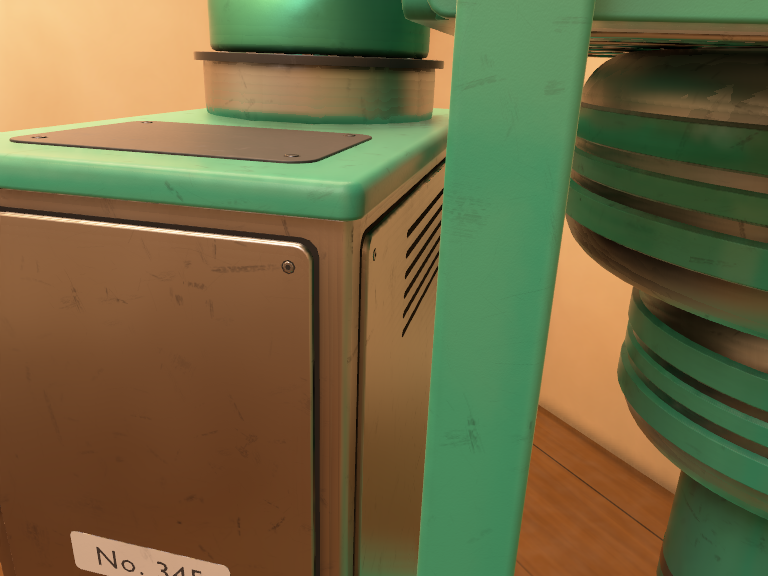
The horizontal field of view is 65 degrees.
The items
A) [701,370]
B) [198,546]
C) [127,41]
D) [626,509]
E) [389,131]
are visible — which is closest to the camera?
[198,546]

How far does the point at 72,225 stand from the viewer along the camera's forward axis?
0.792ft

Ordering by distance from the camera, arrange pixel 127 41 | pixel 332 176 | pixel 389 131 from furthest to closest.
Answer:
pixel 127 41
pixel 389 131
pixel 332 176

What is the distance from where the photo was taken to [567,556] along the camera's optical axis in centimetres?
109.2

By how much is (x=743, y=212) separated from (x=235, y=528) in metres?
0.253

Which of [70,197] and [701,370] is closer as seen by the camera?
[70,197]

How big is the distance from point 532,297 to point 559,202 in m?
0.025

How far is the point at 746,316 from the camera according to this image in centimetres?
25.4

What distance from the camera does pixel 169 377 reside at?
0.837ft

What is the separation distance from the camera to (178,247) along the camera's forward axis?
233mm

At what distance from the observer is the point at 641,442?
1320 millimetres

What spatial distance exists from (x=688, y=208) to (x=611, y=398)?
1.211 metres

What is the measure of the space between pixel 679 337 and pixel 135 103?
150.9 centimetres

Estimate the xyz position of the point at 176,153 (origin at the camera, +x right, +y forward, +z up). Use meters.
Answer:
(-0.086, 0.251, 0.055)

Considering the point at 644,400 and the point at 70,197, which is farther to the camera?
the point at 644,400

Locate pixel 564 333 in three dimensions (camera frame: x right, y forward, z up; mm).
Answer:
(435, 1467, -110)

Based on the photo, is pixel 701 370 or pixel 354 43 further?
pixel 354 43

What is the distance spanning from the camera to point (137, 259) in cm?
23.9

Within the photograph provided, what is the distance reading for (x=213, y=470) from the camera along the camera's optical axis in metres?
0.266

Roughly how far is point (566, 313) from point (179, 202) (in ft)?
4.373

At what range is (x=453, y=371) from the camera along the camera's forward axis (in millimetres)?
165

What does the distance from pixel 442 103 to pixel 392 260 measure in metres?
1.562

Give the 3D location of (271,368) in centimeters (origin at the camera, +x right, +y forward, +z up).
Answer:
(-4.5, 24.1, -3.2)
